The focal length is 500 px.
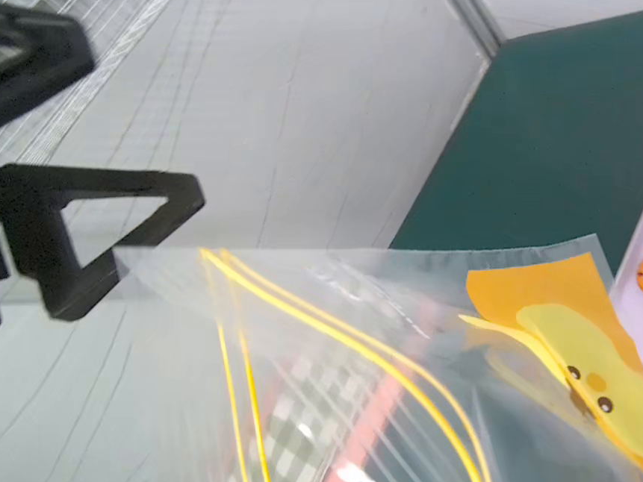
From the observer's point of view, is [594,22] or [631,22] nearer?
[631,22]

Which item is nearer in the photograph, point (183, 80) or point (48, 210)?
point (48, 210)

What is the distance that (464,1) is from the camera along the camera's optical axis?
741 mm

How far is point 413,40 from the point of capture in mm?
722

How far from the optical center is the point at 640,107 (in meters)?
0.466

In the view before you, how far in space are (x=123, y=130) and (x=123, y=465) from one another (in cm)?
32.8

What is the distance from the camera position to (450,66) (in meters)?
0.753

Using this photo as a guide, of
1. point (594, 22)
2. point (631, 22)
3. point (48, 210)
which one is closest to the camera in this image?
point (48, 210)

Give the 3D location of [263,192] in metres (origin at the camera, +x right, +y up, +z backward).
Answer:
(-0.058, 0.050, -0.650)

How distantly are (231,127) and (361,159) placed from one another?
0.161 meters

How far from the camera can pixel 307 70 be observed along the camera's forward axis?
664 millimetres

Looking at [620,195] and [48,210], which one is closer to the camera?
[48,210]

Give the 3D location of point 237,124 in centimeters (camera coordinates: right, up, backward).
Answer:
(-8.1, 11.7, -63.5)

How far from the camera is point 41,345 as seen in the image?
22.76 inches

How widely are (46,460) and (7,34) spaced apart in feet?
1.732

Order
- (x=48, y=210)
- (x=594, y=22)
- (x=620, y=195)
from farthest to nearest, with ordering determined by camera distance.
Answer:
(x=594, y=22), (x=620, y=195), (x=48, y=210)

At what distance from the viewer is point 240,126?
63.7 centimetres

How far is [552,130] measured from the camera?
0.552 meters

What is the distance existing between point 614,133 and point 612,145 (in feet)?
0.051

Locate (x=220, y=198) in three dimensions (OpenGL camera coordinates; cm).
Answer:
(-10.0, 4.0, -63.1)

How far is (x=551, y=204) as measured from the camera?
486 millimetres

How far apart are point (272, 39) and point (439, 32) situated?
0.804 ft

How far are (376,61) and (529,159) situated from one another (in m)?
0.251
